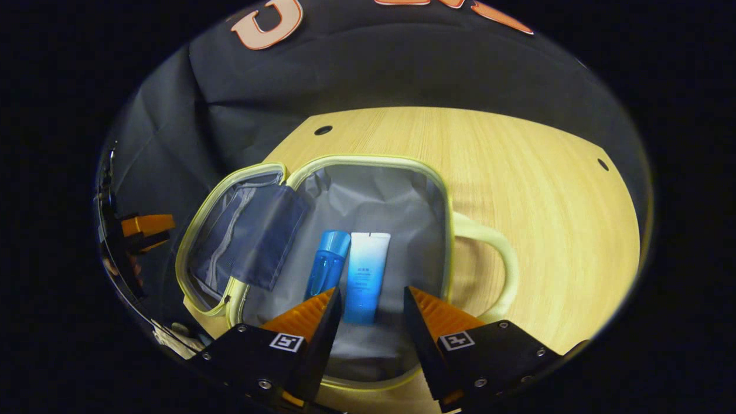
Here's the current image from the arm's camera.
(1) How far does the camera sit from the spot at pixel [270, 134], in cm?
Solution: 61.9 centimetres
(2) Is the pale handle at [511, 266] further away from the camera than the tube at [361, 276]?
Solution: no
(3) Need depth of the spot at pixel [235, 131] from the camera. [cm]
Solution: 57.7 centimetres
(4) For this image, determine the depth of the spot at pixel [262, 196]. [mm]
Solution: 281 millimetres
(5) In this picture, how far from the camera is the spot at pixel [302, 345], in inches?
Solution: 2.3 inches
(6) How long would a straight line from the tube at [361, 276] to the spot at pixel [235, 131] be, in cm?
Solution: 79.9 centimetres
